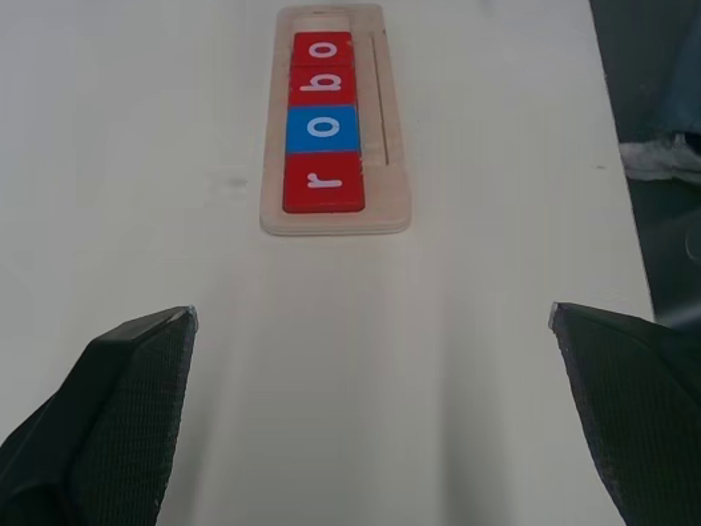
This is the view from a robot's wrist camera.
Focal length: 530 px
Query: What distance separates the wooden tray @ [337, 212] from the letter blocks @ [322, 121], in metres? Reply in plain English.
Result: In the real scene, the wooden tray @ [337, 212] and the letter blocks @ [322, 121] are separated by 0.050 metres, point to point.
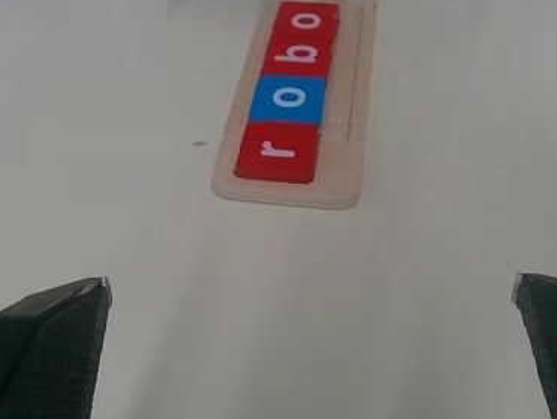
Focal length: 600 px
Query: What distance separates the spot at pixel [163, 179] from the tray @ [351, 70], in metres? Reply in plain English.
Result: In the real scene, the spot at pixel [163, 179] and the tray @ [351, 70] are separated by 0.105 metres, point to point.
